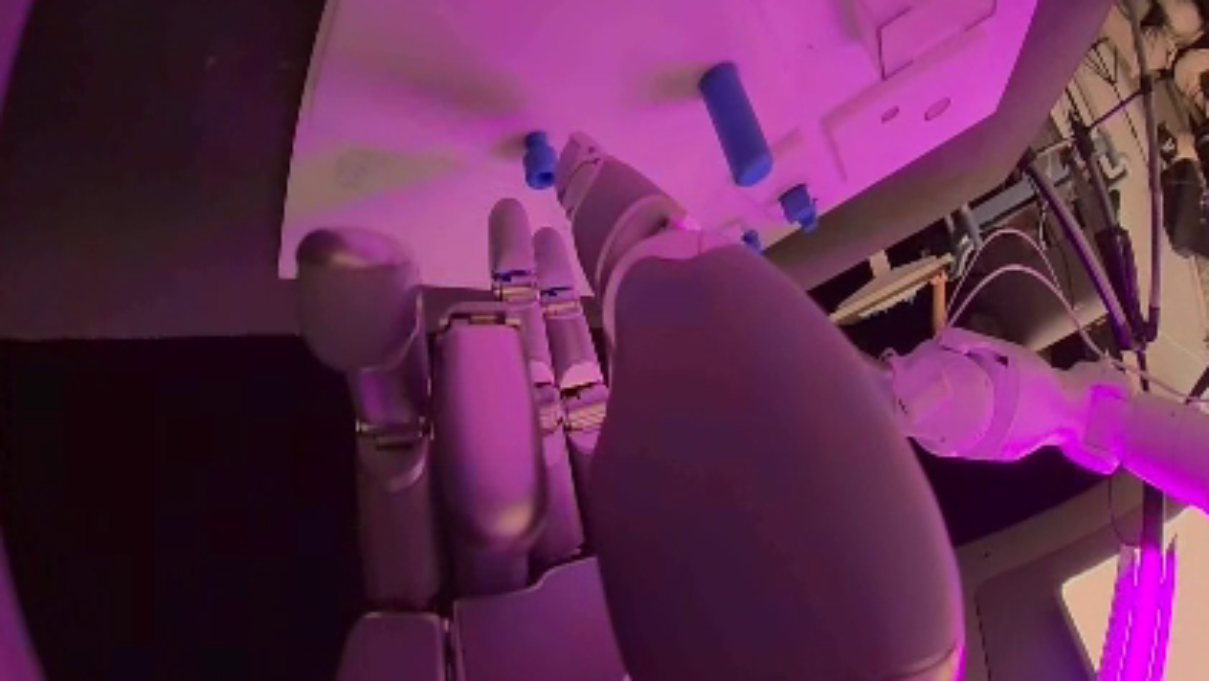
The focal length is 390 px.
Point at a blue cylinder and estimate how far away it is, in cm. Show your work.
Location: (733, 122)
Opposite edges: (714, 66), (757, 179)
Span in the image = √((757 − 714)² + (179 − 66)²) = 121 px
Actual span ≈ 4.3 cm
Distance from the camera = focal length × actual span ÷ span in the image = 390 × 4.3 ÷ 121 = 13.9 cm
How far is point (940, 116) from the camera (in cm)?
23.2
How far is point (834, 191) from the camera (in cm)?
30.3
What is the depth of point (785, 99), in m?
0.18
